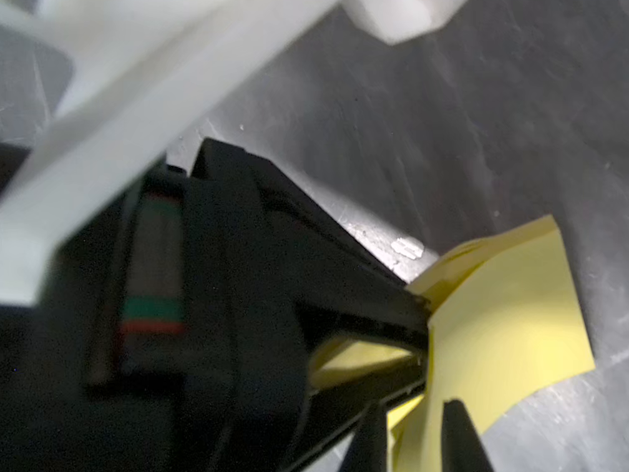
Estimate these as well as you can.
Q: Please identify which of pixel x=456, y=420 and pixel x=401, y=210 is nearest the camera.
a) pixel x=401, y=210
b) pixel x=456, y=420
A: b) pixel x=456, y=420
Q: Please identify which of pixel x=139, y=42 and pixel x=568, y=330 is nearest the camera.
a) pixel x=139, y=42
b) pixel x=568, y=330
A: a) pixel x=139, y=42
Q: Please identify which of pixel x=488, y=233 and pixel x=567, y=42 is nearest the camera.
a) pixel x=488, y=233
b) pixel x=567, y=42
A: b) pixel x=567, y=42
